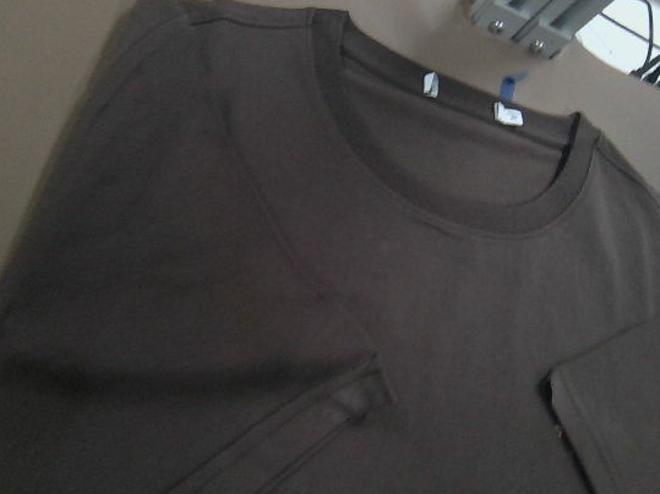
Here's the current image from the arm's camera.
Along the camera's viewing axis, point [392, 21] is 35.2 centimetres out.
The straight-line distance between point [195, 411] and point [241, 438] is 2.3 centimetres.
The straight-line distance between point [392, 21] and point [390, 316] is 18.6 centimetres.
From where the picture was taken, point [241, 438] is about 23.8 centimetres away.
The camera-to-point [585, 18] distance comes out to 35.6 centimetres.
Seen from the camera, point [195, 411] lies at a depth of 23.5 centimetres.
